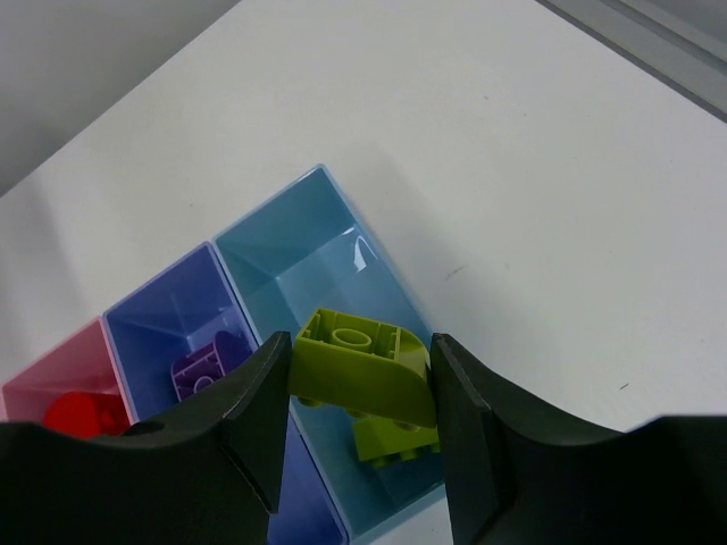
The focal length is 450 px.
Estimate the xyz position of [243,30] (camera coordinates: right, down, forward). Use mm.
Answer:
(-116, -224, 399)

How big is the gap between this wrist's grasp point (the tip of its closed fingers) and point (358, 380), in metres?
0.02

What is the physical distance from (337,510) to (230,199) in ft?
0.79

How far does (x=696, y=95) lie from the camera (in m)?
0.27

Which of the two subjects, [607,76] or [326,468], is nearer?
[326,468]

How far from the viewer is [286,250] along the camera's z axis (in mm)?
282

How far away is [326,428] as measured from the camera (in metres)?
0.22

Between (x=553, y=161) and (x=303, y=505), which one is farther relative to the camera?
(x=553, y=161)

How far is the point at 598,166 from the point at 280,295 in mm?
214

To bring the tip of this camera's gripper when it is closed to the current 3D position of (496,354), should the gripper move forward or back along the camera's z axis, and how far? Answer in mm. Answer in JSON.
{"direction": "forward", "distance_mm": 103}

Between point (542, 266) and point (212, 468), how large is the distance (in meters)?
0.23

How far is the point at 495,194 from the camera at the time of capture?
0.28 m

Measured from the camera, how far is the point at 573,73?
29.6cm

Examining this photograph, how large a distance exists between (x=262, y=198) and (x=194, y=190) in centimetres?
6.4

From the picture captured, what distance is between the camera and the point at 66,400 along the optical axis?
247mm

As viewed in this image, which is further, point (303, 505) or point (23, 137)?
point (23, 137)

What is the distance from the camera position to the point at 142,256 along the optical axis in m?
0.34

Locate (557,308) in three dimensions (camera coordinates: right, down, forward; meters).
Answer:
(0.104, 0.017, 0.251)

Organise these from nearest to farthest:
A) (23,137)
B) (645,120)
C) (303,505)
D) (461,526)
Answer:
(461,526) < (303,505) < (645,120) < (23,137)

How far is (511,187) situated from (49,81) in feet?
1.56

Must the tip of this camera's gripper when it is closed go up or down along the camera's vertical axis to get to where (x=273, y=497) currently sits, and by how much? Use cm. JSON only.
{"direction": "down", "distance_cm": 3.0}

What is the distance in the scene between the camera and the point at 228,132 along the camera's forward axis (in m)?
0.36

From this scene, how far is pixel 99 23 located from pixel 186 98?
155 mm

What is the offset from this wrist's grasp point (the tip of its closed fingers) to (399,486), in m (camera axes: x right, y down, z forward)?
(0.018, 0.090, 0.090)

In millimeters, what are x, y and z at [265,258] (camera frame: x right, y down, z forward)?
(-66, -12, 276)

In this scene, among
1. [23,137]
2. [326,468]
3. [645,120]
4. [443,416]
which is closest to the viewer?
[443,416]

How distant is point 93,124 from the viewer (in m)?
0.41
